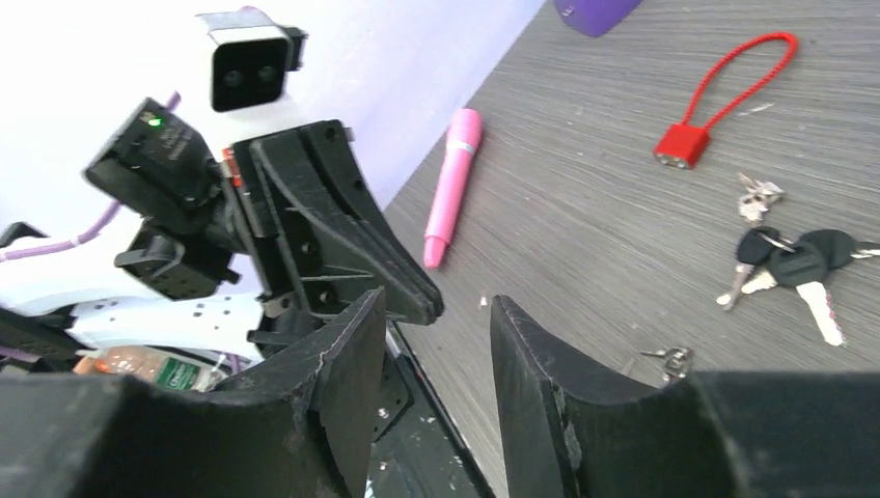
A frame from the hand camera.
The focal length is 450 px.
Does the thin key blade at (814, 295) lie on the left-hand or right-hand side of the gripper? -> Right
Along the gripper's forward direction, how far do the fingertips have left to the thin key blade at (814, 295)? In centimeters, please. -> 6.7 cm
